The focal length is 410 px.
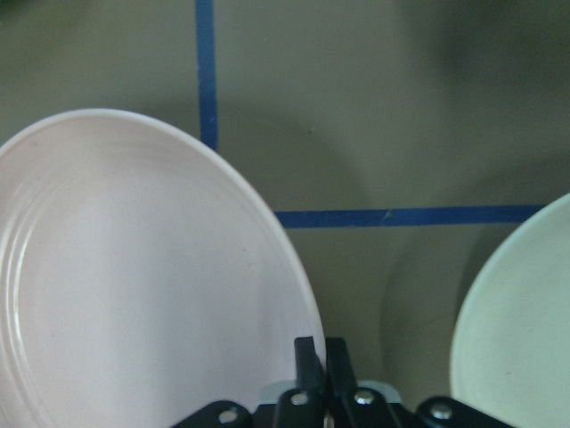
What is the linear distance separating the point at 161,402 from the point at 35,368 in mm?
70

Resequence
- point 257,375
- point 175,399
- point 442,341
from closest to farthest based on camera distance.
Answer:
1. point 257,375
2. point 175,399
3. point 442,341

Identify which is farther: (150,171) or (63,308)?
(63,308)

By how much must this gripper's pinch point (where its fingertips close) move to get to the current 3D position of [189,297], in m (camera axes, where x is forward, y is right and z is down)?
(0.031, -0.058, -0.019)

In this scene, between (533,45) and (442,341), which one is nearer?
(533,45)

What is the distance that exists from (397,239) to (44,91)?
22.4 cm

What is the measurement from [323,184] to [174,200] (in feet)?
0.298

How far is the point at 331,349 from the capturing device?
0.480ft

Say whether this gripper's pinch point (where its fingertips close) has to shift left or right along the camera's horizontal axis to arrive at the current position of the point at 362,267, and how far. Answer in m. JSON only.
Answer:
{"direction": "right", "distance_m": 0.032}

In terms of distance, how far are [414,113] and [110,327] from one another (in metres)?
0.197

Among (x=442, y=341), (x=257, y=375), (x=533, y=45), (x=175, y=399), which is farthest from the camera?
(x=442, y=341)

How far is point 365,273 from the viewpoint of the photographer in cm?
24.6

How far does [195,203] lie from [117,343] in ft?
0.285

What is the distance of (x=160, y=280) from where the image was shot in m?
0.195

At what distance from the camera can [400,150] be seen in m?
0.234

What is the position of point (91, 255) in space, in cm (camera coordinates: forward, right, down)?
(20.2, -9.7, 2.1)

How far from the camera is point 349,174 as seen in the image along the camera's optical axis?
0.780 feet

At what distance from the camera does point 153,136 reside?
0.563 ft

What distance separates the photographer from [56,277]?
0.209 metres

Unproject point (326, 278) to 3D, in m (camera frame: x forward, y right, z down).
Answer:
(0.248, 0.023, 0.039)

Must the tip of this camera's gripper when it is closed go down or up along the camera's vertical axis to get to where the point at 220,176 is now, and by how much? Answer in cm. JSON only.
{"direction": "up", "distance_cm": 7.4}

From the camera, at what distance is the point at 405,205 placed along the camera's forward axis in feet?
0.783

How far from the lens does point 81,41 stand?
23.4cm

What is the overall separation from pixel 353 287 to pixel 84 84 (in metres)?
0.197

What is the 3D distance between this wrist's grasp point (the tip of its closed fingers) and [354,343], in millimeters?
100

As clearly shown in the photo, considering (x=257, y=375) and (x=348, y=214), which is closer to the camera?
(x=257, y=375)

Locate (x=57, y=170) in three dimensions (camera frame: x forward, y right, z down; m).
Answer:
(0.186, -0.105, -0.019)
